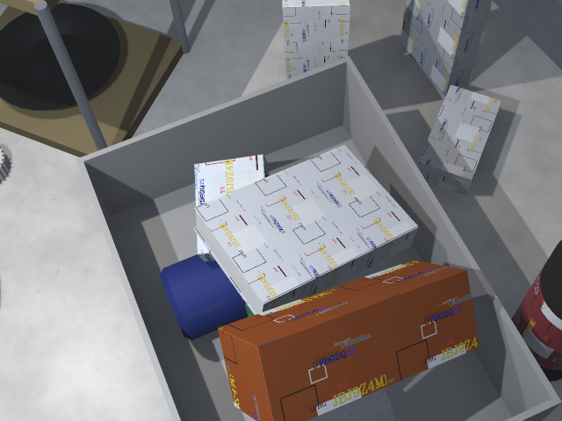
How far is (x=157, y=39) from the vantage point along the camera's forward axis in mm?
993

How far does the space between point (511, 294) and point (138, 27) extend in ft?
1.810

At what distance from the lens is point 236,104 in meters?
0.819

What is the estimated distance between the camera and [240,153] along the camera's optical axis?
2.949ft

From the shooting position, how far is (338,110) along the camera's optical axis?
35.75 inches

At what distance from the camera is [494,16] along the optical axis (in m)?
1.012

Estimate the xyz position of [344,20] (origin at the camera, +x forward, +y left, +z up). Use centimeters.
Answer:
(80.0, -6.4, 19.0)

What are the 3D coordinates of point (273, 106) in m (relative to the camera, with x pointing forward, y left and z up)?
(0.849, 0.008, 0.110)

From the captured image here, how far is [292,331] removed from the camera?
23.79 inches

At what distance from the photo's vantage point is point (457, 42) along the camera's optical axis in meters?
0.870

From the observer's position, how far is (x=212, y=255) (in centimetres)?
76.4

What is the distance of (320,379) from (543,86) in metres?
0.526

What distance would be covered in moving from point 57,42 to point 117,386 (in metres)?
0.342

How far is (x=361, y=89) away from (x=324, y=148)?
11.7 cm

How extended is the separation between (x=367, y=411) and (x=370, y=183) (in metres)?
0.212

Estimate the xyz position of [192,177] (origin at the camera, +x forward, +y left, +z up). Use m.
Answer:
(0.899, 0.099, 0.037)

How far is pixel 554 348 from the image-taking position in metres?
0.712

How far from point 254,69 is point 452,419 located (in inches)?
18.71
